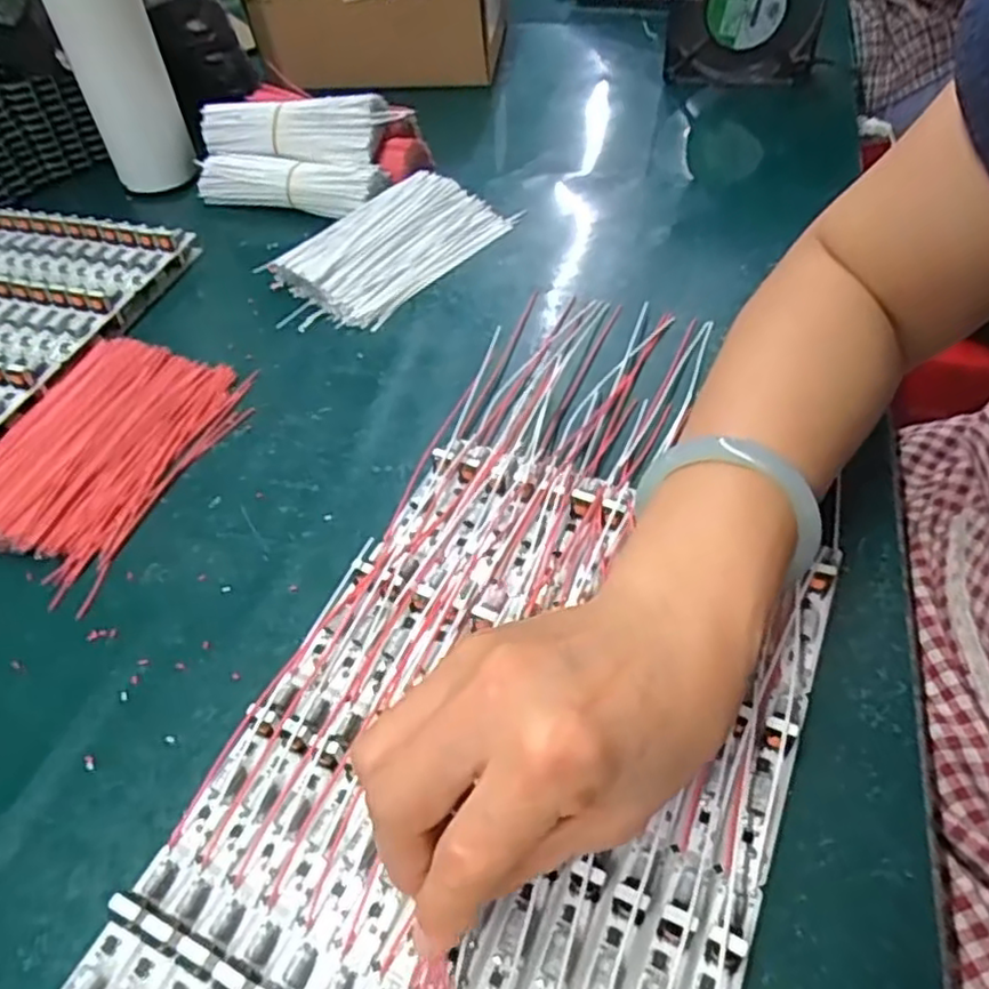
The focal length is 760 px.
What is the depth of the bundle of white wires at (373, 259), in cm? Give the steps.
Edges: (279, 325), (482, 199)
Real span ≈ 16.4 cm
Apparent span = √((482 − 279)² + (325 − 199)²) = 239 px
Depth = focal length × real span ÷ apparent span = 760 × 16.4 ÷ 239 = 52.2 cm
